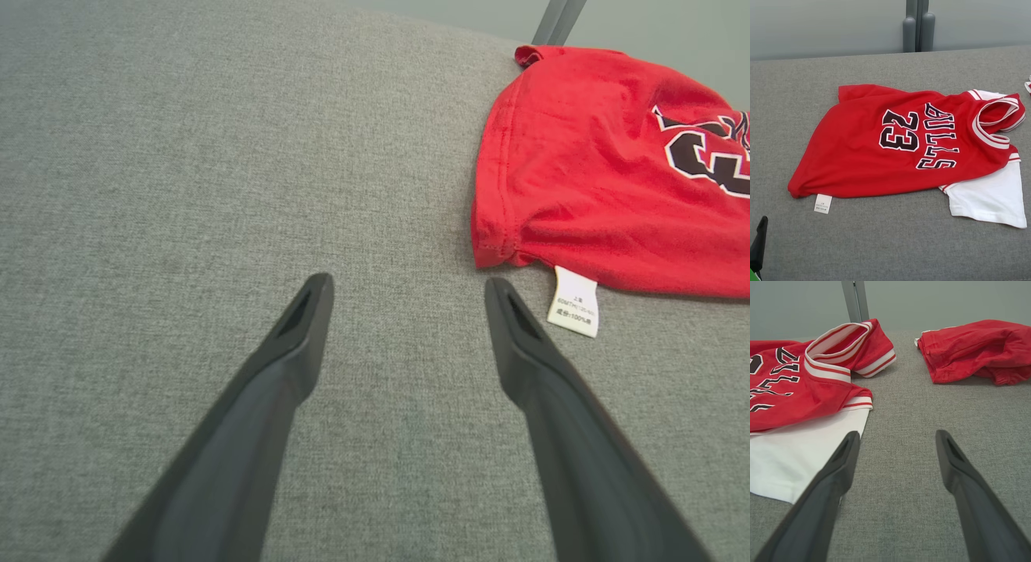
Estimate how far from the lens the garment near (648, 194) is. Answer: In camera coordinates, the garment near (648, 194) has a depth of 21.7cm.
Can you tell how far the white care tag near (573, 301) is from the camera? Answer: From the viewpoint of this photo, the white care tag near (573, 301) is 17.5cm away.
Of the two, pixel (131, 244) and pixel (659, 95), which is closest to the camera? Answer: Comparing pixel (131, 244) and pixel (659, 95), the smaller distance from the camera belongs to pixel (131, 244).
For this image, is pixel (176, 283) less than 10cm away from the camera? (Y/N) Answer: N
